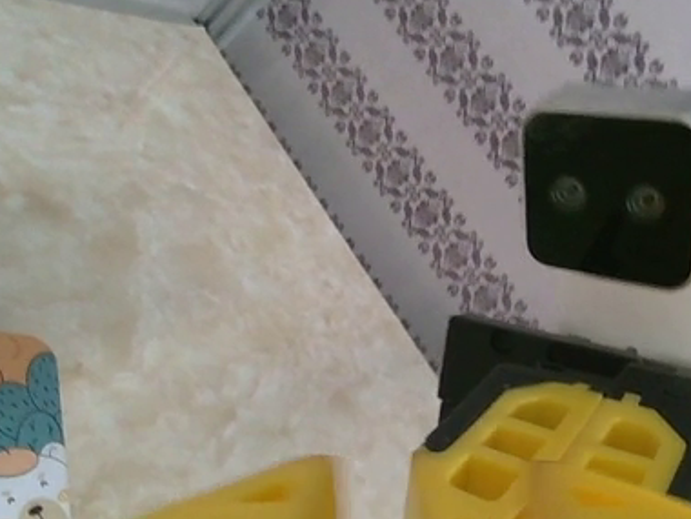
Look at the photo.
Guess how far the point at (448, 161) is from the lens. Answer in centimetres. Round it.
81 cm
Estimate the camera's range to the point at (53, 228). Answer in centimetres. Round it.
53 cm
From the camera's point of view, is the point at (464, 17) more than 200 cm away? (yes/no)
no
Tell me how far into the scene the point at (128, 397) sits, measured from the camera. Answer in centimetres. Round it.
49 cm
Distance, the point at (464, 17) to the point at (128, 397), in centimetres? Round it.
53 cm
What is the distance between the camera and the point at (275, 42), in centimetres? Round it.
89 cm
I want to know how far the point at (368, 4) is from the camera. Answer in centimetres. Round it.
83 cm
